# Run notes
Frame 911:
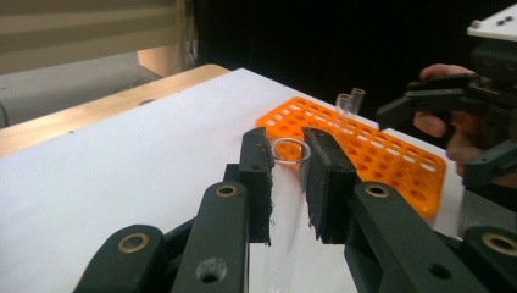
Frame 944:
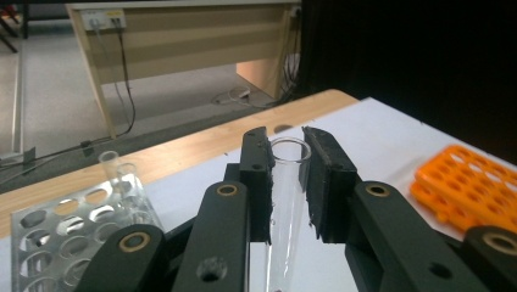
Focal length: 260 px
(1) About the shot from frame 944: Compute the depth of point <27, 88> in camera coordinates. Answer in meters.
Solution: 1.952
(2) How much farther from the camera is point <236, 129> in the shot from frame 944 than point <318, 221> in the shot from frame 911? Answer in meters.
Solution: 0.427
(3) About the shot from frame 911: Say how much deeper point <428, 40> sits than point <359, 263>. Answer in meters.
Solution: 0.812
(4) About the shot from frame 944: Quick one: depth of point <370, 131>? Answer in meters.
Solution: 0.504
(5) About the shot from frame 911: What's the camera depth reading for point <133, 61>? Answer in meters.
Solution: 2.266
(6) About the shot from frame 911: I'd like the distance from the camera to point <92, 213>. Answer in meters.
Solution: 0.280
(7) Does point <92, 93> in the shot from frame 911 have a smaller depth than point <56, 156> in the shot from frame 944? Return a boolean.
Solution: false
